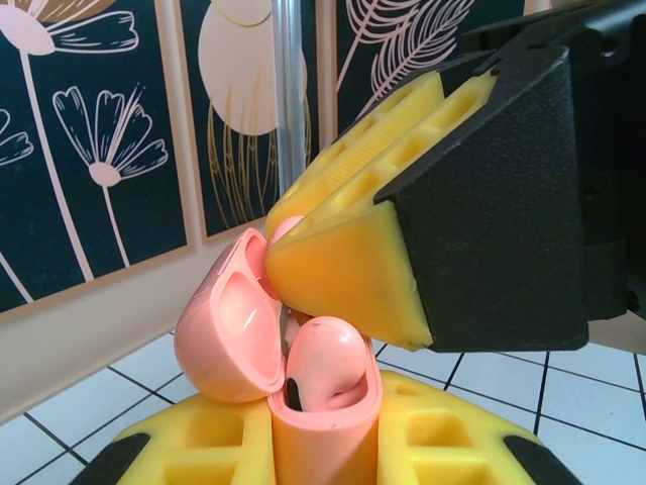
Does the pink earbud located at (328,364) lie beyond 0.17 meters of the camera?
no

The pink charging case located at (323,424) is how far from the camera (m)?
0.066

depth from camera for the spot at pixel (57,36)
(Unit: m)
0.454

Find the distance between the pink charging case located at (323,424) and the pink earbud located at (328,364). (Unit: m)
0.010

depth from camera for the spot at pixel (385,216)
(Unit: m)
0.069

